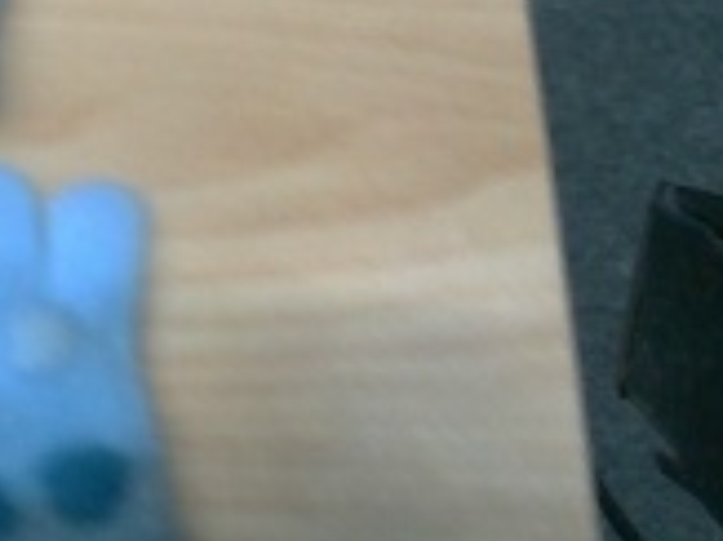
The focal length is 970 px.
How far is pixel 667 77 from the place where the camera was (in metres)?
1.166

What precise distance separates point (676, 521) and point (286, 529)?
845 mm

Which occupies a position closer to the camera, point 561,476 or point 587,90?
point 561,476

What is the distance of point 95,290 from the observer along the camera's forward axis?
167mm

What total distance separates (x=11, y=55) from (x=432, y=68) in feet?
0.306

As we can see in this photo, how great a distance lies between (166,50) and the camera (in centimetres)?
20.9

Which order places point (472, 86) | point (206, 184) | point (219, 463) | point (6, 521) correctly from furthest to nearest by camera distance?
point (472, 86)
point (206, 184)
point (219, 463)
point (6, 521)

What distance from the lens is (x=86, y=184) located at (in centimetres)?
18.0

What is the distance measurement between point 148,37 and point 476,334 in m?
0.096

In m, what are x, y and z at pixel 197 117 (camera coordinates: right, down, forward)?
(-0.035, -0.032, 0.201)

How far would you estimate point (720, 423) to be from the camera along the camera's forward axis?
0.289 feet

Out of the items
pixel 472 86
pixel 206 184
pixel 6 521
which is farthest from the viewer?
pixel 472 86

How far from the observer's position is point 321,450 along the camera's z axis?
0.549 feet

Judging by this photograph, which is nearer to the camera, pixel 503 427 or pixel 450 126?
pixel 503 427

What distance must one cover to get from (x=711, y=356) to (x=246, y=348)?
0.328 feet

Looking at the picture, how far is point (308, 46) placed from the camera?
21.5cm

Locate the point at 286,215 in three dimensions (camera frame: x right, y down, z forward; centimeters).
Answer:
(-1.5, -1.1, 19.1)

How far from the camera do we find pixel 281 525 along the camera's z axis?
16.0cm

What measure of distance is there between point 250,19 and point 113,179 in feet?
0.177

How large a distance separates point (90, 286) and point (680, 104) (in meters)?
1.072

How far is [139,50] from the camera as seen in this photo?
208 mm

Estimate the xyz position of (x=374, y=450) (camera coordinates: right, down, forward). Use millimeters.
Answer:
(1, 30, 169)

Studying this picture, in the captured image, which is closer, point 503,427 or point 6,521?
point 6,521
